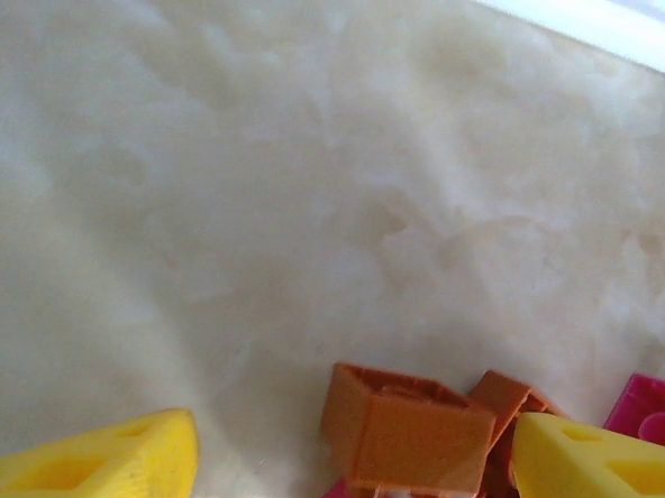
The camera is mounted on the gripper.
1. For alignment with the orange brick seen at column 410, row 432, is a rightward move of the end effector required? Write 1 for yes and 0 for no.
1
